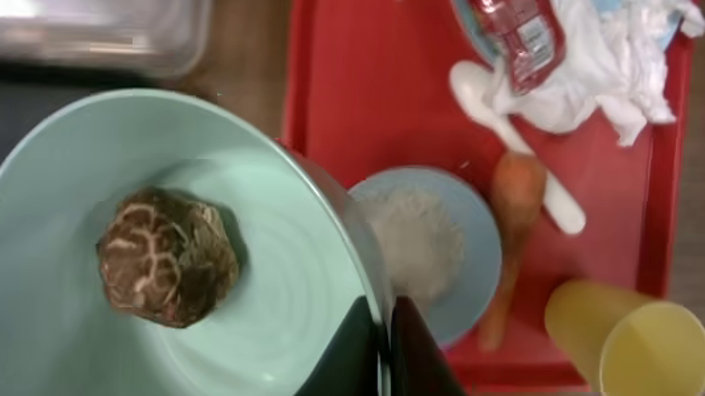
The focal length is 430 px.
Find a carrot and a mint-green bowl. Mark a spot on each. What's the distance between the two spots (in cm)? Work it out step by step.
Carrot: pixel (517, 188), depth ≈ 28.9 cm
Mint-green bowl: pixel (58, 350), depth ≈ 12.1 cm
Offset in the image plane ≈ 18.5 cm
Depth offset = 28.9 - 12.1 = 16.8 cm
Total distance = √(offset in the image plane² + depth offset²) = √(18.5² + 16.8²) = 25.0 cm
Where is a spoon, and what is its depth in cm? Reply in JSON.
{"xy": [471, 82], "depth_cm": 31.0}
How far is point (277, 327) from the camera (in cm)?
13.7
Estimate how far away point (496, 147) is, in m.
0.322
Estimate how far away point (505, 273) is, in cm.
30.4
